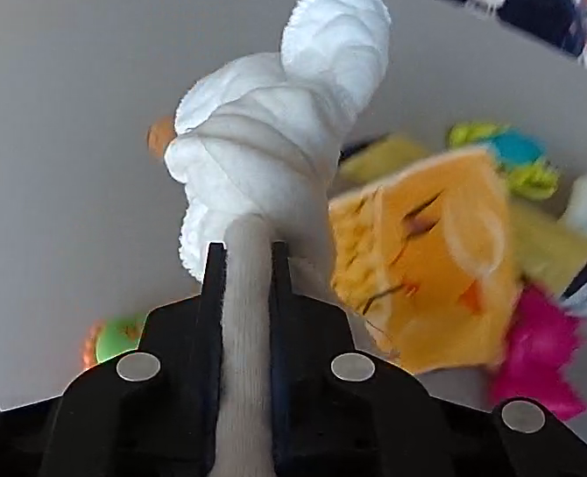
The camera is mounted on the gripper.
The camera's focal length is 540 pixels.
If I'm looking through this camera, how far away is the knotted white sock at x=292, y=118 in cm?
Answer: 14.7cm.
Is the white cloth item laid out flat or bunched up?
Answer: Bunched up
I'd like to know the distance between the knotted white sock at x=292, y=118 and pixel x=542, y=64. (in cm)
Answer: 36.3cm.
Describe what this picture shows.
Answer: A gripper with black parts is close to a bunched-up white cloth item, with an orange packet, a bright pink item and other colourful things on a grey surface behind it.
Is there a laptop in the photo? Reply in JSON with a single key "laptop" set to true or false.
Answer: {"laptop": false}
